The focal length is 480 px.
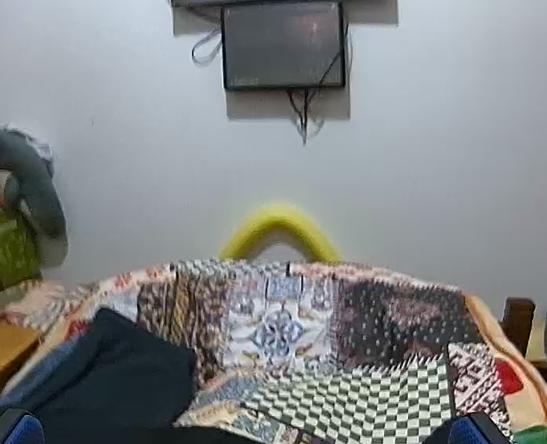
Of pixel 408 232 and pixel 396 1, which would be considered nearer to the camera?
pixel 396 1

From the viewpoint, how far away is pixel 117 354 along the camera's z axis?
68.1 centimetres

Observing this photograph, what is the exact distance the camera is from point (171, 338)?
0.828m

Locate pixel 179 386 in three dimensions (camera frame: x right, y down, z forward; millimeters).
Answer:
(-138, 239, 672)

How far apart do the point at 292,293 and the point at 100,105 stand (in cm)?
118.6

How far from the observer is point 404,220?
5.305 ft

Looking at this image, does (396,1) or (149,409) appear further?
(396,1)

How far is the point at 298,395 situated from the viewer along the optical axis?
1.964 ft

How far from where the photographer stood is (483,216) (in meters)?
1.564

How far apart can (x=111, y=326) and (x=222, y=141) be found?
3.429ft

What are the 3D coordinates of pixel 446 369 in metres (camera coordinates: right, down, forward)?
(0.249, 0.203, 0.639)

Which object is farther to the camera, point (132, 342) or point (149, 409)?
point (132, 342)

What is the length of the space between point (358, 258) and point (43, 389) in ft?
4.104

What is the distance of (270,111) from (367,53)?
1.242 ft

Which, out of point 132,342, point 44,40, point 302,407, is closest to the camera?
point 302,407

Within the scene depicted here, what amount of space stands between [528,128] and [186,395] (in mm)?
1396

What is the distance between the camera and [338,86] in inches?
58.61

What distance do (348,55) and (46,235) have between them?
1.312 m

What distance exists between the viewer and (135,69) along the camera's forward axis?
5.369 feet

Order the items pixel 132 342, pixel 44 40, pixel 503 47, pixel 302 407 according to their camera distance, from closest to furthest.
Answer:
1. pixel 302 407
2. pixel 132 342
3. pixel 503 47
4. pixel 44 40

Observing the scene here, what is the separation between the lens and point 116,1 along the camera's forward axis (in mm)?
1586

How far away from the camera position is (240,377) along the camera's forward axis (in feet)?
2.184

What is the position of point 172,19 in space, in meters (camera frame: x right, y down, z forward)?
(-0.338, -0.718, 1.573)
